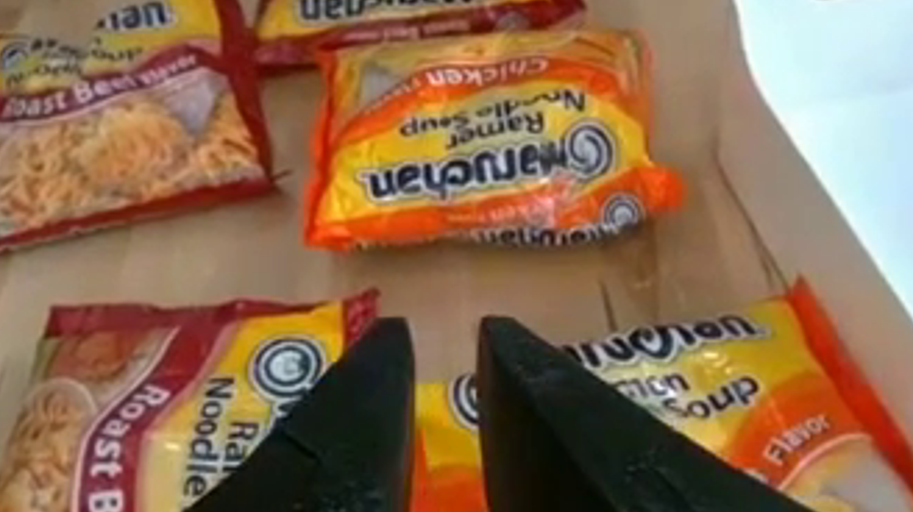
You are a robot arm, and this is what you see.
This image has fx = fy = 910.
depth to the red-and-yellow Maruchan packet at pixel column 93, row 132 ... 34.6 cm
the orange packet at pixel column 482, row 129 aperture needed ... 11.7 cm
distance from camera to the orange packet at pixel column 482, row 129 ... 31.2 cm
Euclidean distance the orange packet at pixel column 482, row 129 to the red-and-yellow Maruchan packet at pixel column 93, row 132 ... 14.8 cm
